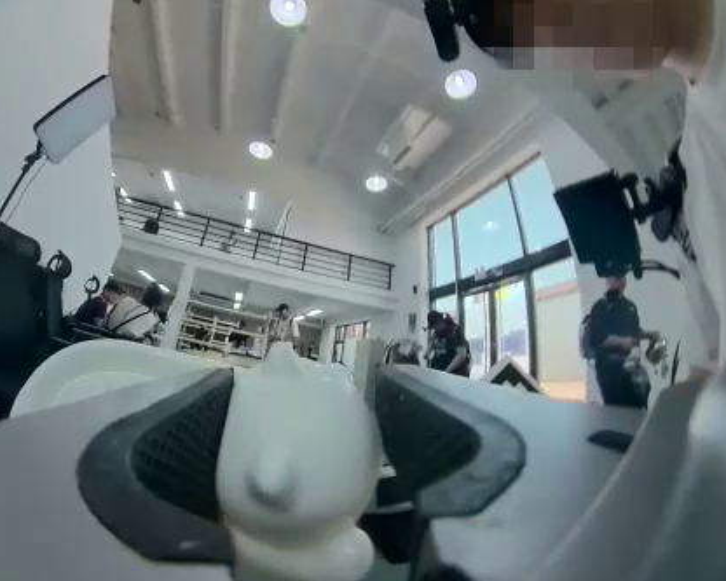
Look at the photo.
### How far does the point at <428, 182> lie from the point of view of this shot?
621.7 centimeters.

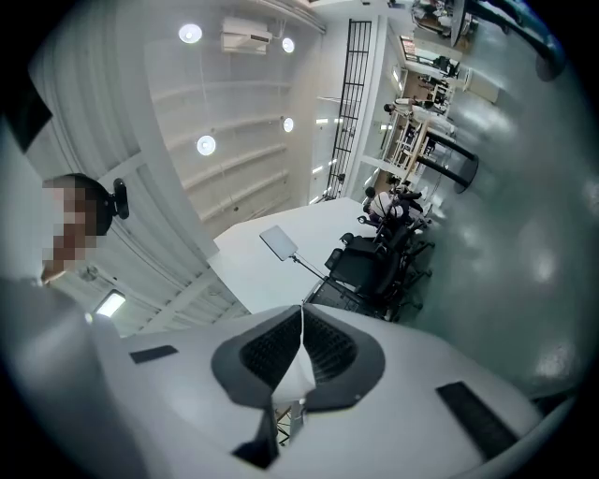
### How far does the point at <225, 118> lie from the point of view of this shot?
342.9 centimeters.

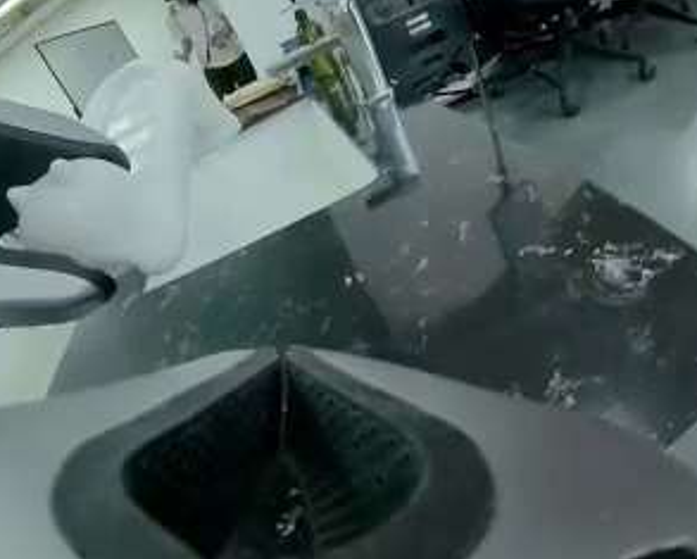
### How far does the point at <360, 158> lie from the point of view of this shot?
40.1 centimeters.

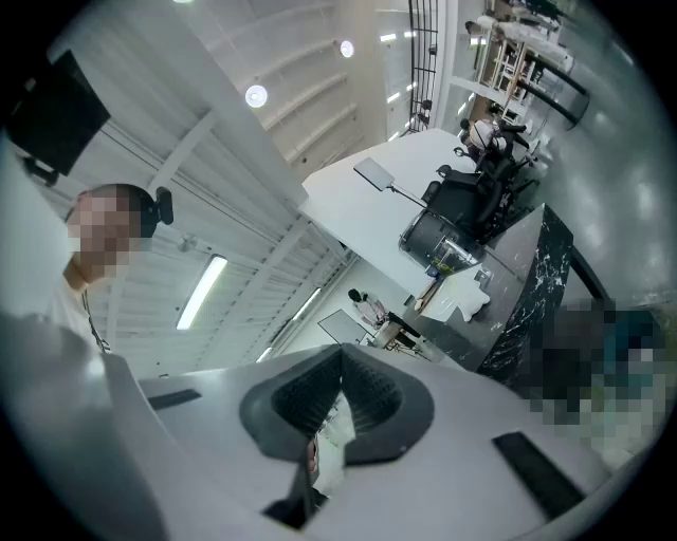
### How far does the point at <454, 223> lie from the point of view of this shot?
145.3 centimeters.

